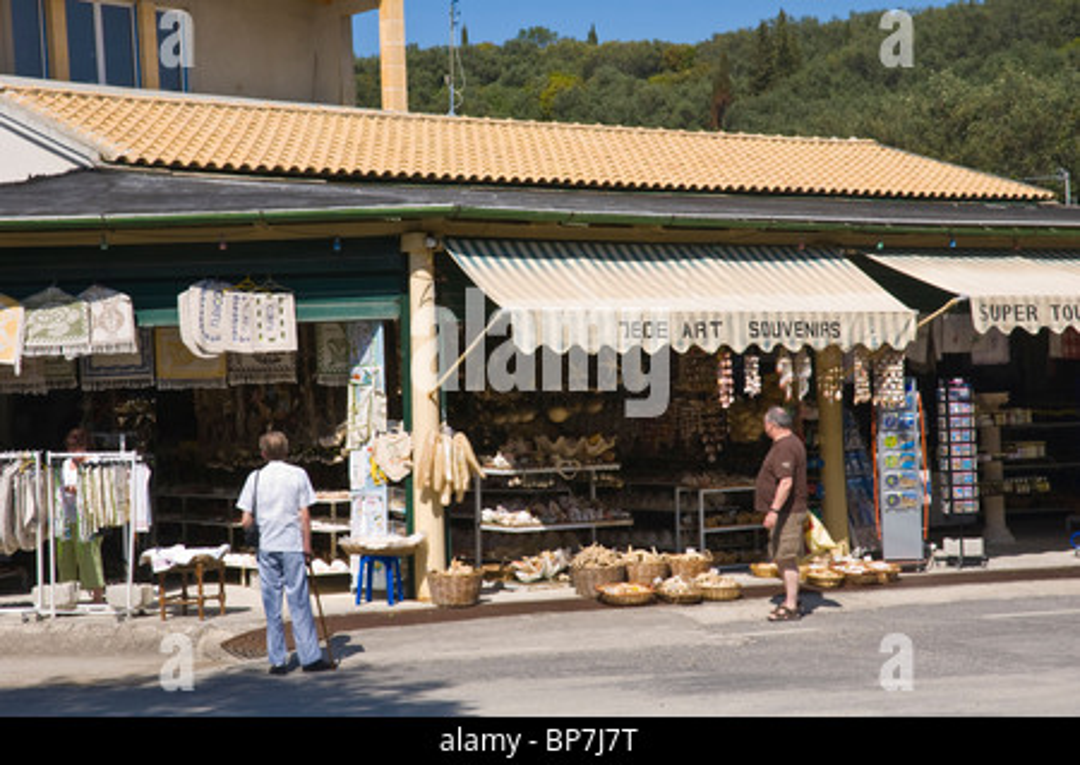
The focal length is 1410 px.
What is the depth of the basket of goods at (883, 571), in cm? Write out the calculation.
Endpoints: (867, 570), (900, 570)
Actual size ≈ 35.6 cm
Size in pixels = 900 − 867 = 33 px
Depth = focal length × actual size / size in pixels = 1410 × 35.6 / 33 = 1521.1 cm
